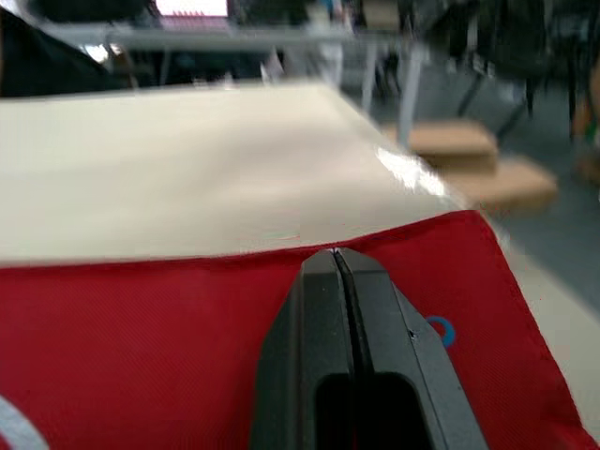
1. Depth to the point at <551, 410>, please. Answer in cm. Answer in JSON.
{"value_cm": 8.4}
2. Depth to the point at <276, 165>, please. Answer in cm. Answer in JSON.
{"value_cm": 28.0}
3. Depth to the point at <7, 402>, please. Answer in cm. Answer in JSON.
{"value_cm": 7.9}
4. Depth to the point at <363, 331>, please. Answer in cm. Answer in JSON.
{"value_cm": 6.4}
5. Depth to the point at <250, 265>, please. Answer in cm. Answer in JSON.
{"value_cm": 10.0}
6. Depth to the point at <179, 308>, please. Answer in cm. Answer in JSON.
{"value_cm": 9.4}
